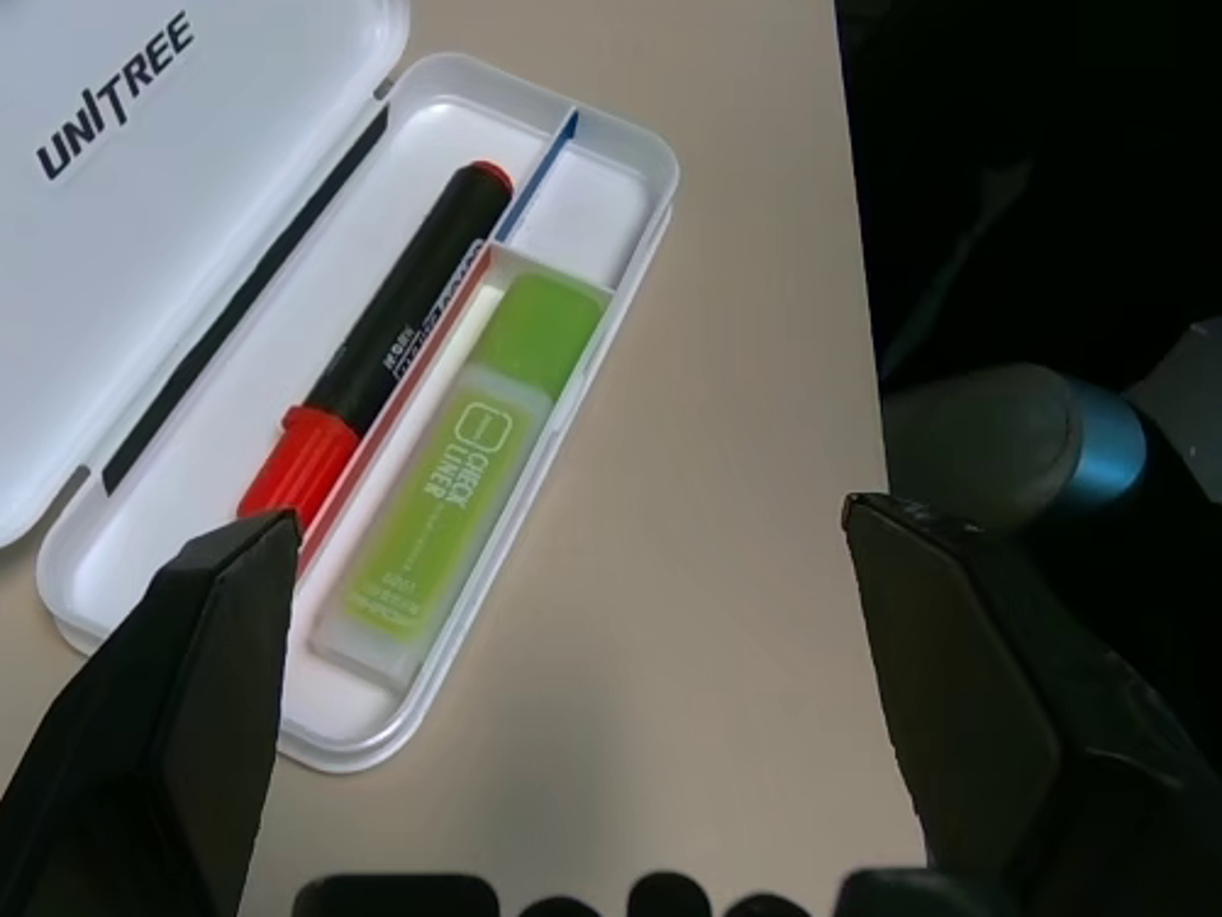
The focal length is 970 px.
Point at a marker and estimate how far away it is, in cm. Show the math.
Position in the image: (323, 430)
Edges: (352, 331), (408, 366)
Span in pixels = √((408 - 352)² + (366 - 331)²) = 66 px
Actual span ≈ 1.6 cm
Depth = focal length × actual span / span in pixels = 970 × 1.6 / 66 = 23.5 cm
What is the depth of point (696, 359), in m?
0.27
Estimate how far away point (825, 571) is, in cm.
23.9
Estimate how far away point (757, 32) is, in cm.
34.8
